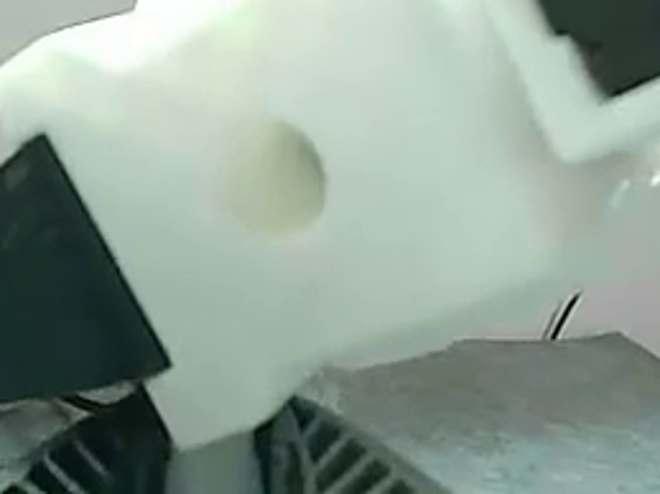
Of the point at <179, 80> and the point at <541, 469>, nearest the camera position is the point at <179, 80>.
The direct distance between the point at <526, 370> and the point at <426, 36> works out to 717 mm.
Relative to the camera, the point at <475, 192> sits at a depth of 102 mm.
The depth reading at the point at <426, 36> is 100 mm.
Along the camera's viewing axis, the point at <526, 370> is 798 mm out.
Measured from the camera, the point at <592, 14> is 91 mm away.
